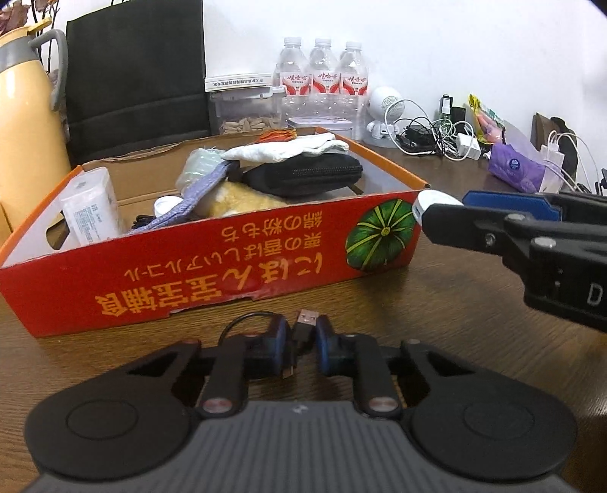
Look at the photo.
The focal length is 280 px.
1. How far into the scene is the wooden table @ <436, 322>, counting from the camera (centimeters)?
17.8 cm.
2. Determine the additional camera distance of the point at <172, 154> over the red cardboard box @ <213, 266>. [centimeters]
15.3 cm.
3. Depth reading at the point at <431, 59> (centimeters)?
53.0 cm.
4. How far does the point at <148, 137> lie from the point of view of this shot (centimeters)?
39.1 cm.
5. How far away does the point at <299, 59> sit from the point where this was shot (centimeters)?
45.5 cm.
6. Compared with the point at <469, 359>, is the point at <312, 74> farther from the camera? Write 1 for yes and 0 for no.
1
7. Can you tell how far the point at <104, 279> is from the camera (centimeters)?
14.1 cm.
